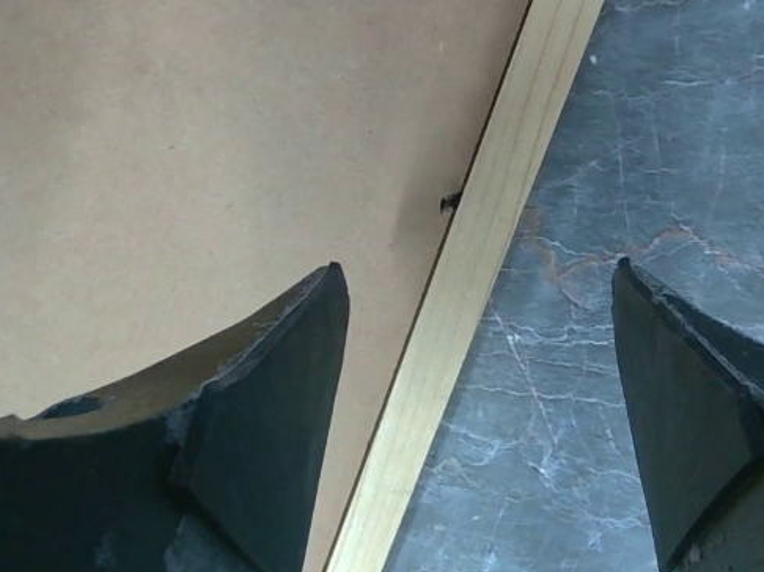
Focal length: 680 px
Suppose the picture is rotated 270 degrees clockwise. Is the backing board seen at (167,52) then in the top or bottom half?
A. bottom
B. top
A
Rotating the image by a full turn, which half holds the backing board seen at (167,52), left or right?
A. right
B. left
B
